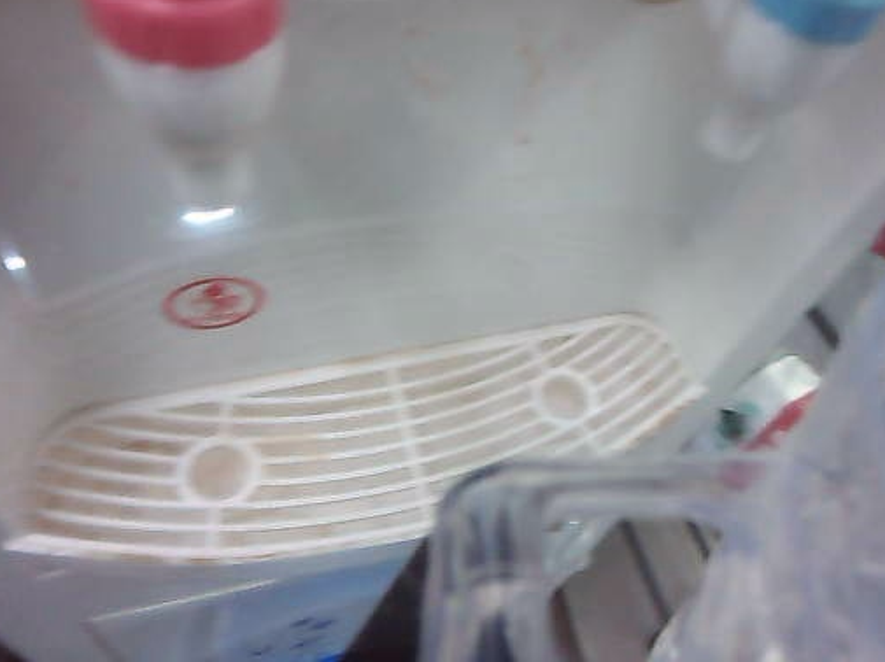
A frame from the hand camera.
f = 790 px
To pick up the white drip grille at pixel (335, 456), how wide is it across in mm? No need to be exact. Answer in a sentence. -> The physical width of the white drip grille at pixel (335, 456) comes out to 63 mm.
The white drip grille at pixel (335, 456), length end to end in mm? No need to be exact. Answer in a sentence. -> Measured end to end, the white drip grille at pixel (335, 456) is approximately 225 mm.
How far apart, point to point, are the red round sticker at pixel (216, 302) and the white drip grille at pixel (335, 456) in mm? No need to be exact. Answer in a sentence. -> From the red round sticker at pixel (216, 302) to the white drip grille at pixel (335, 456) it is 69 mm.
